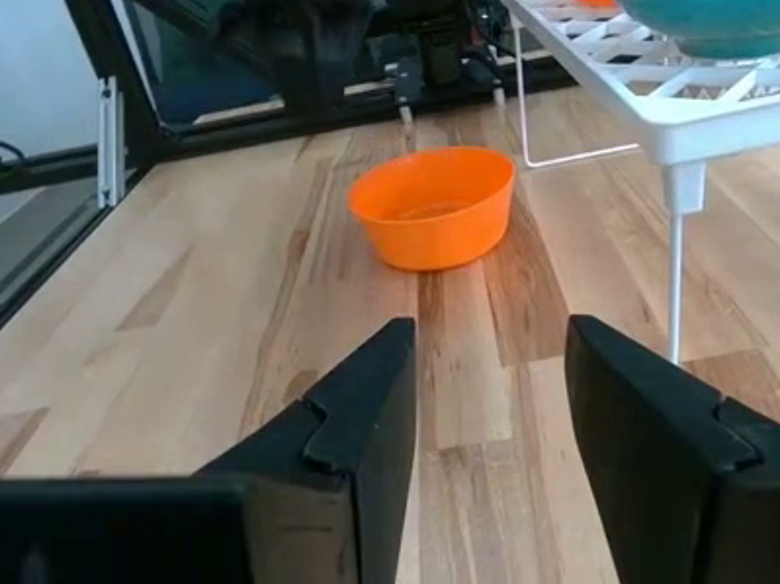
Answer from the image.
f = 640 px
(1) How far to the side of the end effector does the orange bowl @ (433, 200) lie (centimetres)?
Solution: 1.4 cm to the left
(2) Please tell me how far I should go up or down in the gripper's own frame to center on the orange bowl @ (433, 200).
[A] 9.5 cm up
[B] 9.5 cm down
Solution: B
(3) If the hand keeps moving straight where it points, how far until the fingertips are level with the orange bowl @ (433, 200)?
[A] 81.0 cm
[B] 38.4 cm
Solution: B
